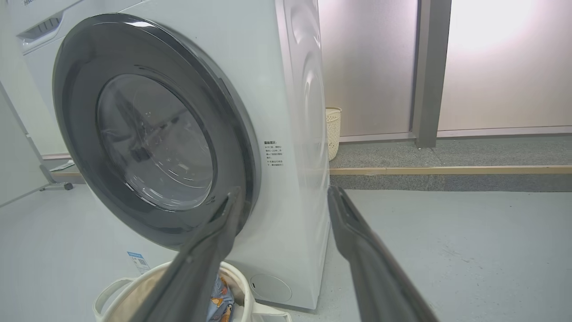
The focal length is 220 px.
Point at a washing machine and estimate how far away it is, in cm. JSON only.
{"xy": [181, 78], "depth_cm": 34.8}
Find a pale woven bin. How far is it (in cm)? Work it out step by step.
Pixel: (332, 111)
Edge pixels: (333, 107), (333, 158)
Span in pixels = 158 - 107 = 51 px
Real span: about 25.8 cm
Depth = focal length * real span / span in pixels = 220 * 25.8 / 51 = 111.3 cm
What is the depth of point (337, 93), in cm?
124.2
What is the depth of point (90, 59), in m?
0.391
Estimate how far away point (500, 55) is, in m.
0.977
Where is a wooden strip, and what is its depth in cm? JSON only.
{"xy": [495, 169], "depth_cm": 88.5}
